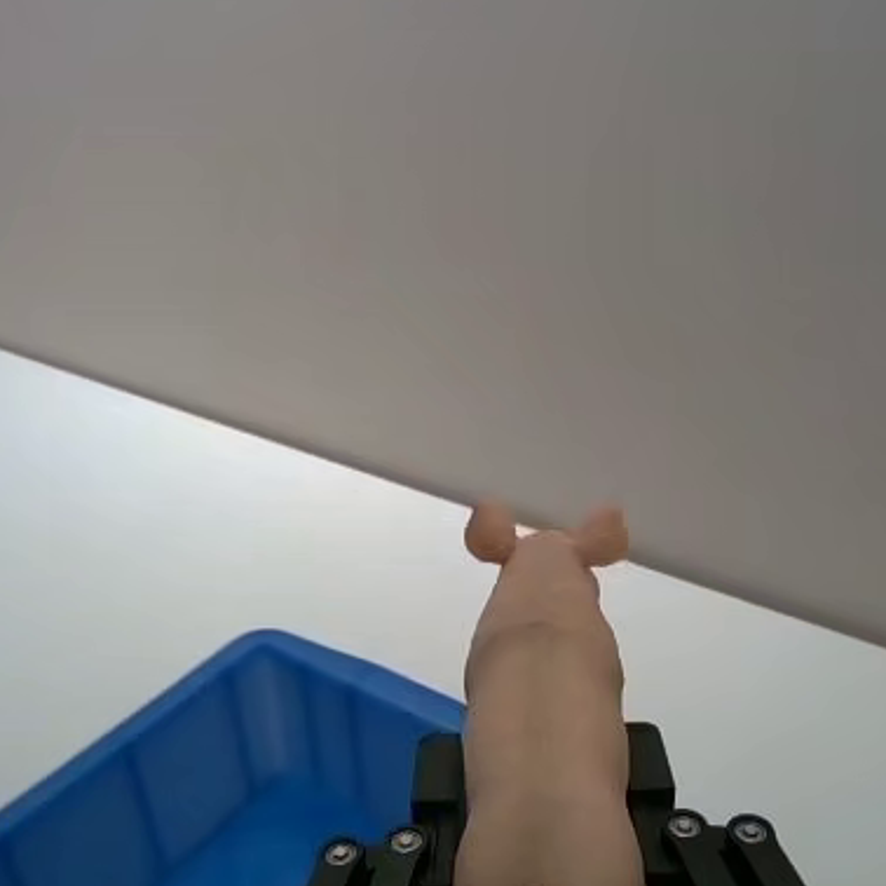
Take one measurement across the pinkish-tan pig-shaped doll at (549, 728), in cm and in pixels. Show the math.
Real size ≈ 2.5 cm
Opposite edges: (467, 728), (624, 728)
Size in the image = 624 - 467 = 157 px
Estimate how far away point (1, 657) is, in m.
0.458
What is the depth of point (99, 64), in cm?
58.9
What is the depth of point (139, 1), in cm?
54.9
